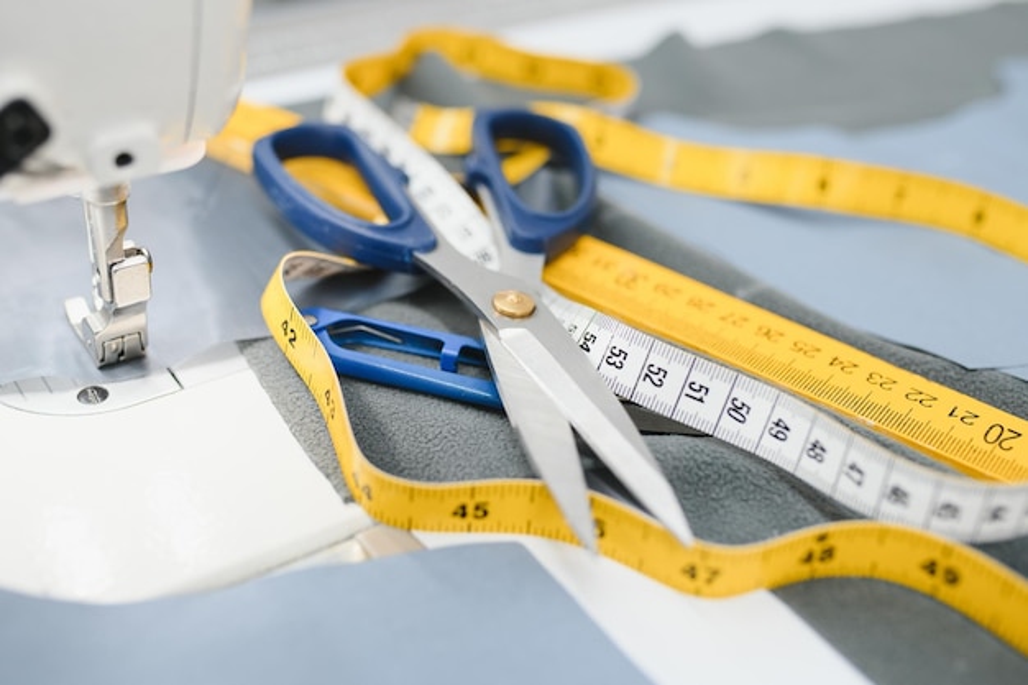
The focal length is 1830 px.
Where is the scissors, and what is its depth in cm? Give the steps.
Pixel: (493, 296)
Endpoints: (342, 125), (690, 542)
Apparent span = √((690 − 342)² + (542 − 125)²) = 543 px
Real span ≈ 13.4 cm
Distance from the camera = focal length × real span / apparent span = 1830 × 13.4 / 543 = 45.2 cm
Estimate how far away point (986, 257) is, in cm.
51.2
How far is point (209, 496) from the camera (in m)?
0.406
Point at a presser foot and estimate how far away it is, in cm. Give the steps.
Pixel: (112, 283)
Endpoints: (110, 188), (114, 363)
Apparent span = √((114 − 110)² + (363 − 188)²) = 175 px
Real span ≈ 4.1 cm
Distance from the camera = focal length × real span / apparent span = 1830 × 4.1 / 175 = 42.9 cm
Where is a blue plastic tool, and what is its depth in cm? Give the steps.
Pixel: (404, 342)
Endpoints: (304, 316), (495, 385)
Apparent span = √((495 − 304)² + (385 − 316)²) = 203 px
Real span ≈ 4.8 cm
Distance from the camera = focal length × real span / apparent span = 1830 × 4.8 / 203 = 43.3 cm
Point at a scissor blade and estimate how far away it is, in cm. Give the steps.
Pixel: (564, 380)
Endpoints: (442, 242), (692, 541)
Apparent span = √((692 − 442)² + (541 − 242)²) = 390 px
Real span ≈ 8.9 cm
Distance from the camera = focal length × real span / apparent span = 1830 × 8.9 / 390 = 41.8 cm
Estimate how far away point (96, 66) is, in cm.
36.8
